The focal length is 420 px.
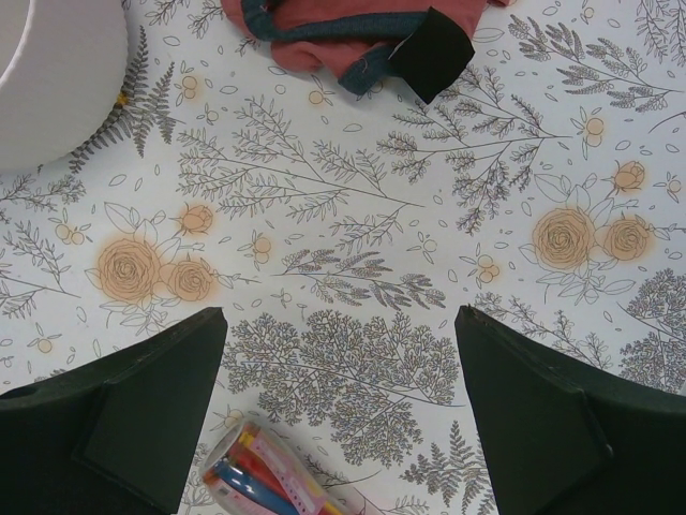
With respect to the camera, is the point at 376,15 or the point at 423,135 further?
the point at 423,135

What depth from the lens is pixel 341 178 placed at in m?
0.263

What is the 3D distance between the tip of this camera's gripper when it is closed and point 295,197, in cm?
13.3

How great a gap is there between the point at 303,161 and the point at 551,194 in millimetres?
157

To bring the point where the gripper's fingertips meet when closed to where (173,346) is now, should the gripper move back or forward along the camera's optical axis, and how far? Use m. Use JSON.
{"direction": "back", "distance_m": 0.044}

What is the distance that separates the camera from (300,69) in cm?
24.2

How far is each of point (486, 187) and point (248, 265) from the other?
0.158 m

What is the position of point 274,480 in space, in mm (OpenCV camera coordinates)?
(-40, 126, 243)

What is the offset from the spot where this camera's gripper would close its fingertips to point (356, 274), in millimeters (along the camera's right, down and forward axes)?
(10, -12, 120)

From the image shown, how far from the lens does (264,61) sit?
256 millimetres

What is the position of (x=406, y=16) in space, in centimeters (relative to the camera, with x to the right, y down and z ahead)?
(3.4, -13.2, 22.5)

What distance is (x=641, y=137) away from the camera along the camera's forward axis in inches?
10.20

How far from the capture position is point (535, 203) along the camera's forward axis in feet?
0.865

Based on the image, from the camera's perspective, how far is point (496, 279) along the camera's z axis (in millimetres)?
269

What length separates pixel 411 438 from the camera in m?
0.280

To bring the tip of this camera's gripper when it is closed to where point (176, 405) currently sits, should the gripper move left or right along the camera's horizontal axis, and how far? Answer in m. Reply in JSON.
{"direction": "left", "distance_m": 0.041}

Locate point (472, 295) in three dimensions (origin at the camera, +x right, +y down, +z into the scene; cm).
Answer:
(8.3, 2.1, 27.0)

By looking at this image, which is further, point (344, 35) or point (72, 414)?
point (344, 35)

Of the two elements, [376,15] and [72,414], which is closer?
[72,414]

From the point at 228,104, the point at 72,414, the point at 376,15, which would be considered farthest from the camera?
the point at 228,104

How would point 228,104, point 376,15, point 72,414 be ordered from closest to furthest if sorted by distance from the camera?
point 72,414, point 376,15, point 228,104

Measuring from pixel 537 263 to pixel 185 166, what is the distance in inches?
9.08

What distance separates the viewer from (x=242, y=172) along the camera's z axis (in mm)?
263

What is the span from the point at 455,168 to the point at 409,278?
0.242ft

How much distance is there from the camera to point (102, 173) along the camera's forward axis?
0.865 feet

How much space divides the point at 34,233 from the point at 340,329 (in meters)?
0.206

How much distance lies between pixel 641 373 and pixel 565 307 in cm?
7.0
